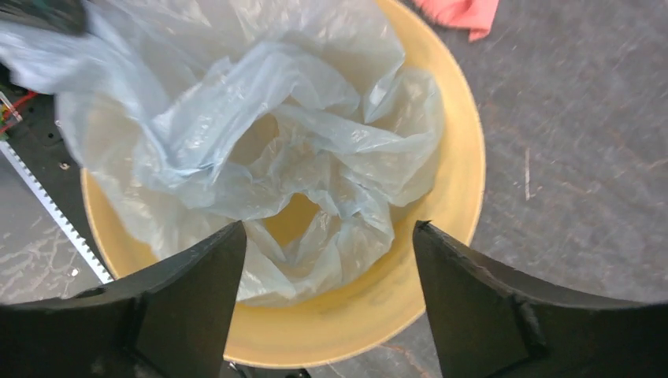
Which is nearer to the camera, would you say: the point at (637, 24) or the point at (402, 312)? The closer one is the point at (402, 312).
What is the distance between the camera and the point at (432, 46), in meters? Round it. Around 0.20 m.
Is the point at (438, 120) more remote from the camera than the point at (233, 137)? Yes.
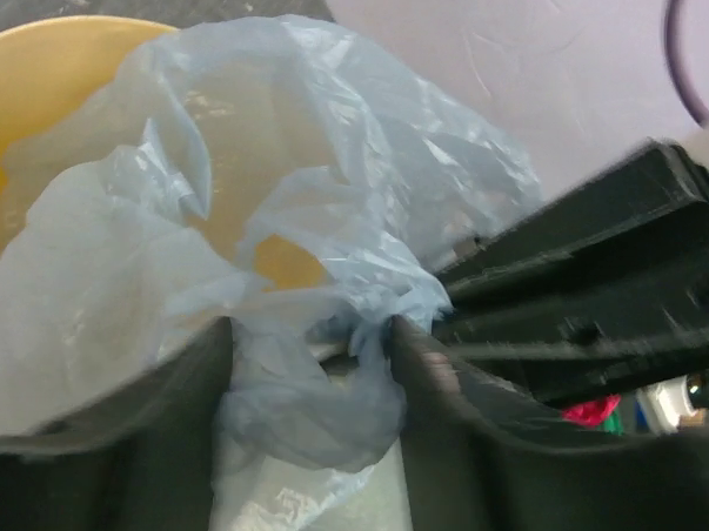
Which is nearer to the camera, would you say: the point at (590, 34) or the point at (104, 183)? The closer one is the point at (104, 183).
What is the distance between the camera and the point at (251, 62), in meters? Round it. Around 0.20 m.
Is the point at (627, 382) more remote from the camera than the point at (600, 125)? No.
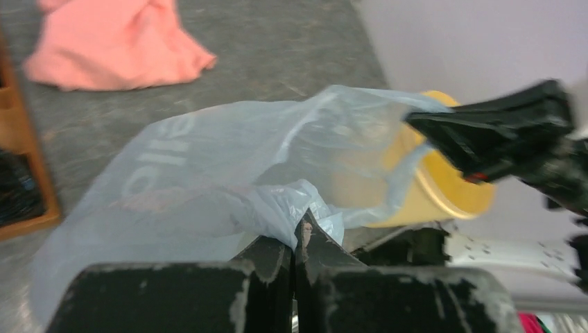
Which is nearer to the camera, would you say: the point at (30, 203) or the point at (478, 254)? The closer one is the point at (30, 203).
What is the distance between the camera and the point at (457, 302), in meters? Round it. Around 0.03 m.
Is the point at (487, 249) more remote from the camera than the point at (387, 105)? Yes.
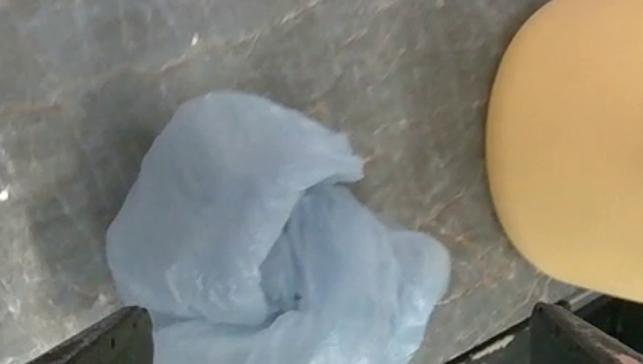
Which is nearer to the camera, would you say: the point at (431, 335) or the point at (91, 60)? The closer one is the point at (91, 60).
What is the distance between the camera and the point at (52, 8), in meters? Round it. Around 0.28 m.
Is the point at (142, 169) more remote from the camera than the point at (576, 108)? No.
